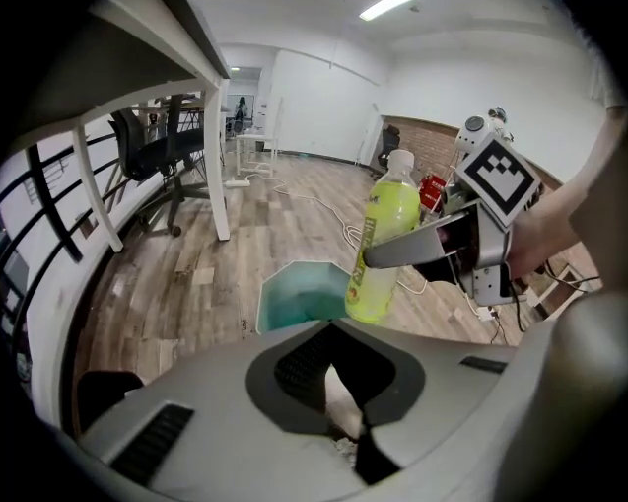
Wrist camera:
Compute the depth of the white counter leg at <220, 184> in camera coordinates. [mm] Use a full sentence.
Seen from the camera, the white counter leg at <220, 184> lies at a depth of 556mm.
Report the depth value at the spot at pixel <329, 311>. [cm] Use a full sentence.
The camera is separated from the spot at pixel <329, 311> by 41.9cm.
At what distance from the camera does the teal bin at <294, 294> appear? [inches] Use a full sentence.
The range from the camera to the teal bin at <294, 294> is 15.1in.
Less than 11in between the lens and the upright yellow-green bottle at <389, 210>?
yes
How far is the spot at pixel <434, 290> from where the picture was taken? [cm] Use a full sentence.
The spot at pixel <434, 290> is at a depth of 70.7cm.
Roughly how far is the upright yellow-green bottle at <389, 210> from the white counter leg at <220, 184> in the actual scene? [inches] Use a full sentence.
The distance separating the upright yellow-green bottle at <389, 210> and the white counter leg at <220, 184> is roughly 26.8in.
